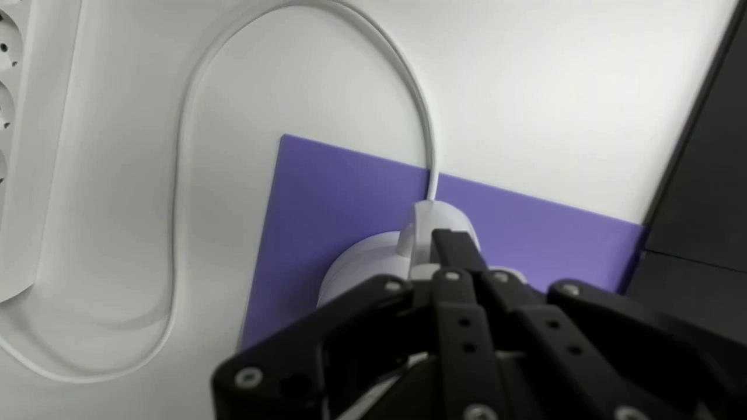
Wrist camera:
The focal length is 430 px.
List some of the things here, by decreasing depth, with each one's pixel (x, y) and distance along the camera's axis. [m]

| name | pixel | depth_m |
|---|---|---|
| purple square mat | [324, 199] | 0.339 |
| white power strip | [38, 37] | 0.279 |

